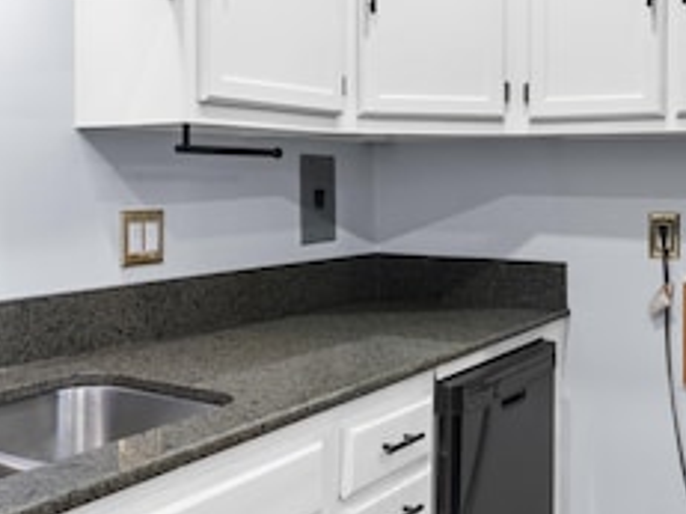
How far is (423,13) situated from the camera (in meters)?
2.39

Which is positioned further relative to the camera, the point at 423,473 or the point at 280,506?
the point at 423,473

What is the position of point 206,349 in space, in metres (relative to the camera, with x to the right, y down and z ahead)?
(-0.29, 0.20, 2.15)

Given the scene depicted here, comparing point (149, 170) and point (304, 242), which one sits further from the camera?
point (304, 242)

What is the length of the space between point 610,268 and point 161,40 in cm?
139

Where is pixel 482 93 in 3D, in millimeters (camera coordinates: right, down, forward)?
(361, -421, 2439)

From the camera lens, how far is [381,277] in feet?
9.80

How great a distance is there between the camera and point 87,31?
201 cm

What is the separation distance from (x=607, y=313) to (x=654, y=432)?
0.34m

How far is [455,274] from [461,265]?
0.03m

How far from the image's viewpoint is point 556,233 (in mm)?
2711

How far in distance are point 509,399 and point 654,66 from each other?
2.85 feet

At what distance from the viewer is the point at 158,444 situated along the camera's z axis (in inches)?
54.9

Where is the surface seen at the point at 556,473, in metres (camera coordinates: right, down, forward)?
(0.59, 0.59, 2.67)

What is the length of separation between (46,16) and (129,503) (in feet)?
3.60

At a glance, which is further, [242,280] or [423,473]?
[242,280]

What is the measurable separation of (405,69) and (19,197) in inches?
38.2

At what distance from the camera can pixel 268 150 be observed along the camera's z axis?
95.3 inches

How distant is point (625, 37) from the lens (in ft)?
7.52

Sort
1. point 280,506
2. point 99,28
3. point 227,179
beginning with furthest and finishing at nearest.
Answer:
point 227,179 → point 99,28 → point 280,506

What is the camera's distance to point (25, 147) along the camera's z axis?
194 cm

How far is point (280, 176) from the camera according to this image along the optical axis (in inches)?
104

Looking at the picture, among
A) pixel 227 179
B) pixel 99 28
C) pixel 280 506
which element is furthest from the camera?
pixel 227 179
